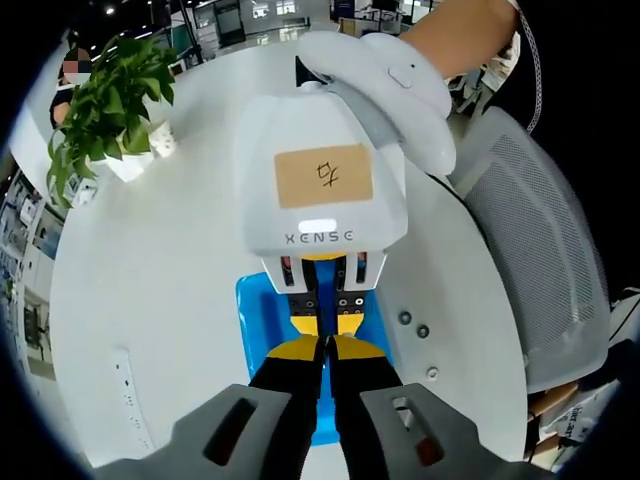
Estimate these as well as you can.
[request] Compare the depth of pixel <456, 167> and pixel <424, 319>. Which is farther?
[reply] pixel <456, 167>
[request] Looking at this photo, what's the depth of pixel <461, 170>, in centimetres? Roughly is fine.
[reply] 30 cm
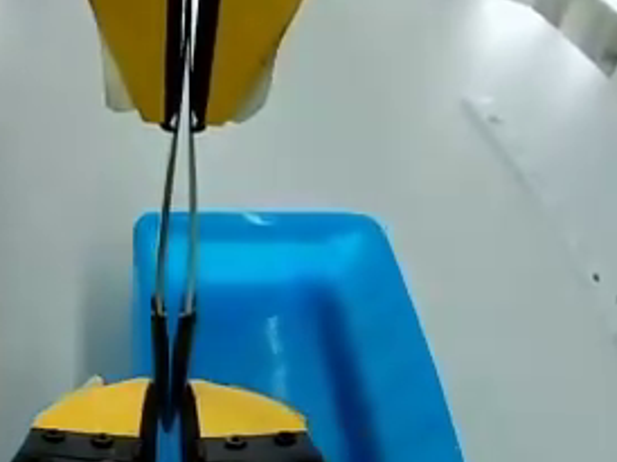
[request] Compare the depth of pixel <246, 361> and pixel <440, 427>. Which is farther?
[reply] pixel <246, 361>
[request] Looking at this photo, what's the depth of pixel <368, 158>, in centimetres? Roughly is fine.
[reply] 36 cm
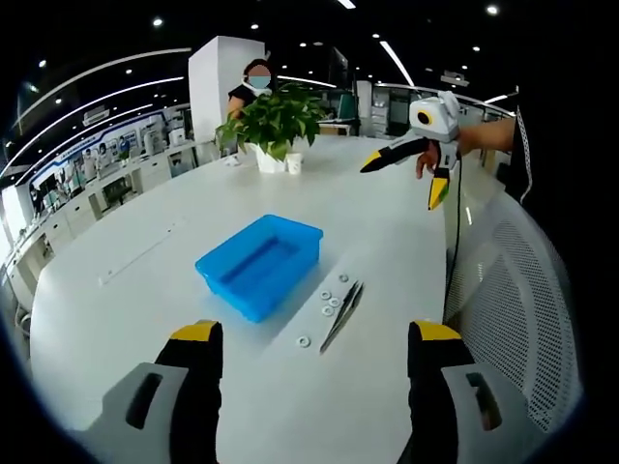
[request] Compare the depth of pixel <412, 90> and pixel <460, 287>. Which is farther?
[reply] pixel <412, 90>
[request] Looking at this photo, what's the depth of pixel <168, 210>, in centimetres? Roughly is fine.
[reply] 53 cm
